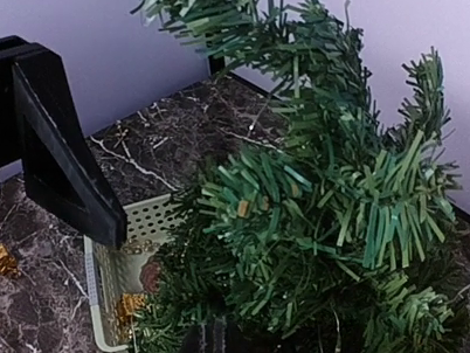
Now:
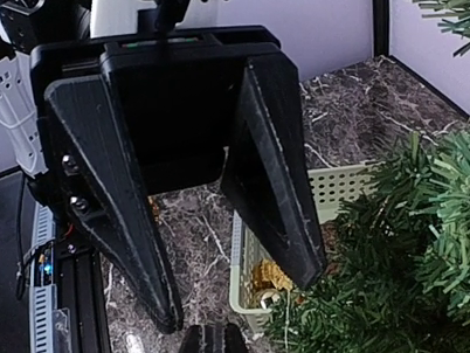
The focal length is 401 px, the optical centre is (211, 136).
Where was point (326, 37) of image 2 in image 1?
[160, 62]
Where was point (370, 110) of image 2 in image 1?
[210, 128]
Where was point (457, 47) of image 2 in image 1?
hidden
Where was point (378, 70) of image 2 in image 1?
[215, 87]
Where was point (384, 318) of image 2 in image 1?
hidden
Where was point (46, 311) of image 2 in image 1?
out of view
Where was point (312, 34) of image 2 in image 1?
[146, 61]
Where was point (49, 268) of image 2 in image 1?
out of view
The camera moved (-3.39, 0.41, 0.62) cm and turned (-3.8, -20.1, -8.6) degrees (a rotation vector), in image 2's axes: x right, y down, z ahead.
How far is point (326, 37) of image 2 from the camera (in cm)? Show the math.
Match in image 1: (160, 62)
Lens distortion: too large to triangulate
Estimated depth ≈ 88.1 cm
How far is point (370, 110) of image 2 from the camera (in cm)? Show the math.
Match in image 1: (210, 128)
Lens distortion: too large to triangulate
Estimated depth ≈ 74.1 cm
